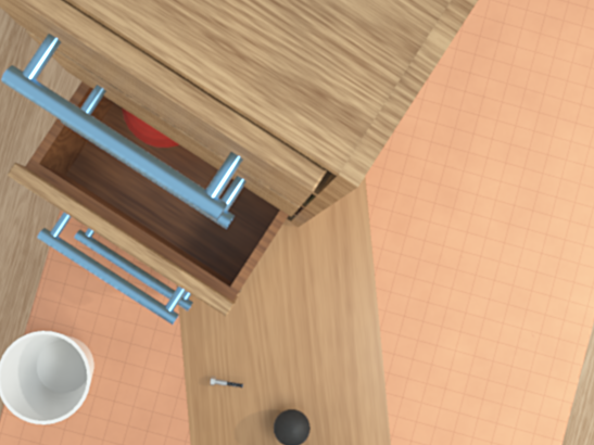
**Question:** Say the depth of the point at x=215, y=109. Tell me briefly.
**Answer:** 37.5 cm.

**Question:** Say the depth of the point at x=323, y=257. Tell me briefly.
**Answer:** 89.1 cm.

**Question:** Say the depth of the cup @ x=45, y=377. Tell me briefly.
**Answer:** 86.7 cm.

